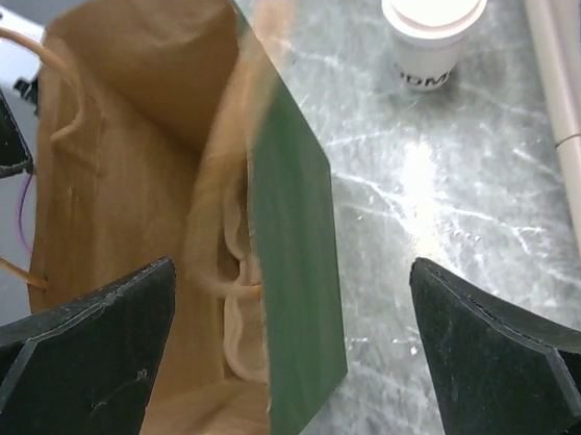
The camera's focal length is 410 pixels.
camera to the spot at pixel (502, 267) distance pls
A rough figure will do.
About 0.39 meters.

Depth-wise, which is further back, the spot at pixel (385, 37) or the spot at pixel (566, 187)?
The spot at pixel (385, 37).

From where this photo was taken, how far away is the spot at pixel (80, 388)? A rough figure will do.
About 0.09 meters.

